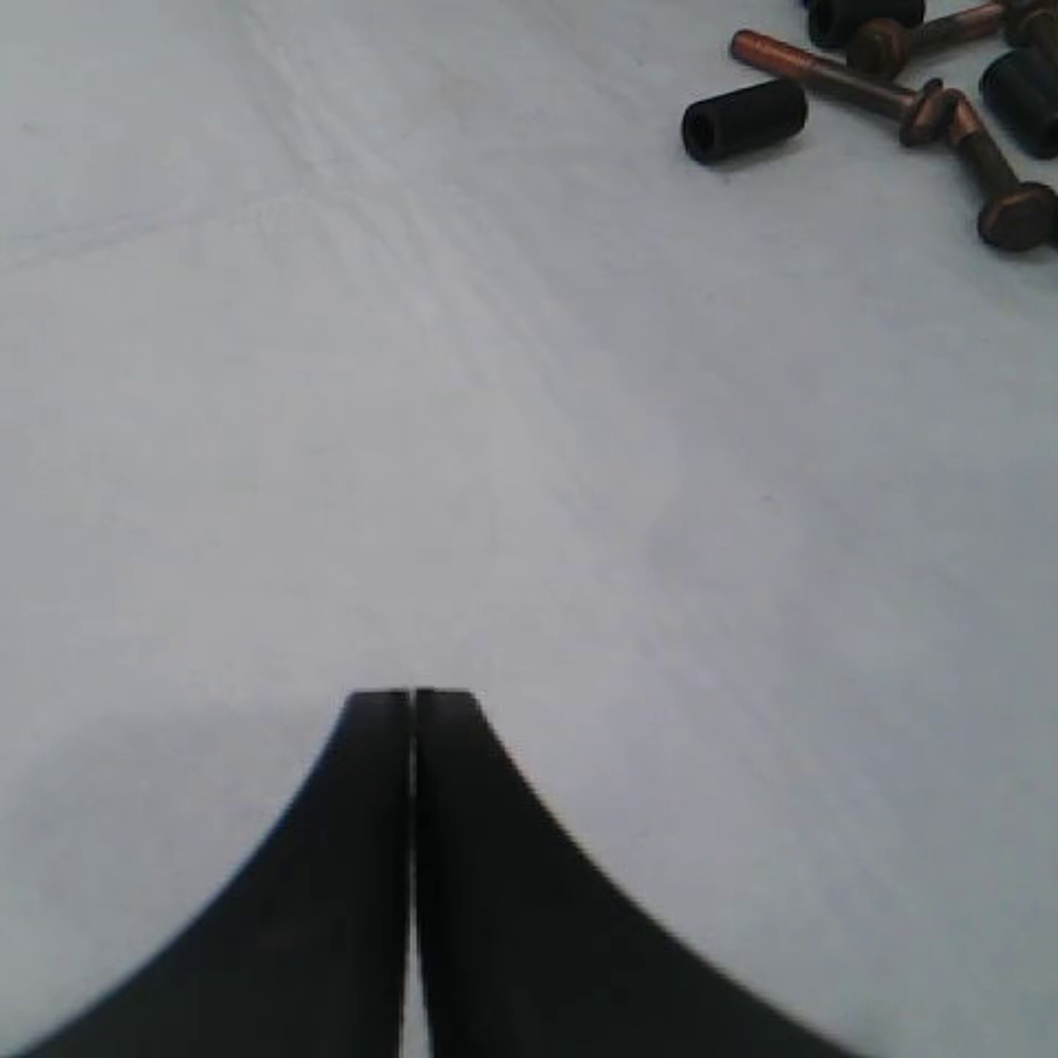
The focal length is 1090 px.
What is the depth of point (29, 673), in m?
0.218
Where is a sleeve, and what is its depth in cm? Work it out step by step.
Position in the image: (743, 122)
Opposite edges: (684, 140), (806, 104)
Apparent size = √((806 − 684)² + (140 − 104)²) = 127 px
Real size ≈ 3.9 cm
Distance from the camera = focal length × real size ÷ apparent size = 1090 × 3.9 ÷ 127 = 33.5 cm
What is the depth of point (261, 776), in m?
0.208
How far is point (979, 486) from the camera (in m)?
0.263
